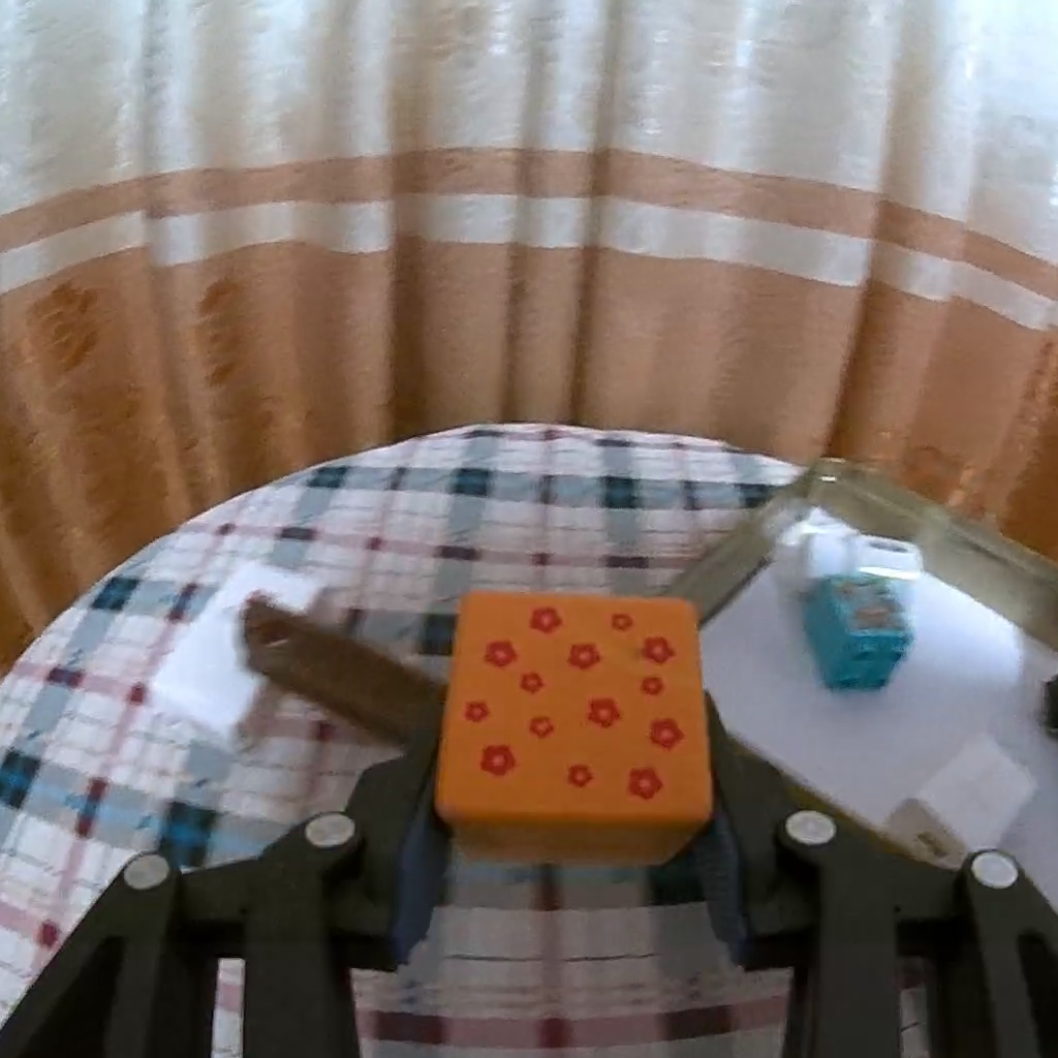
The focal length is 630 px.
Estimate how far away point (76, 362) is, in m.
0.41
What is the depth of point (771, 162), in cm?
33.4
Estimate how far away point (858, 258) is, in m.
0.34
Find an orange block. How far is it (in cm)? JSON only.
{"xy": [572, 750], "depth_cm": 8.7}
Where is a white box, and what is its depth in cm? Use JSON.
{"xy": [974, 798], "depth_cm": 17.3}
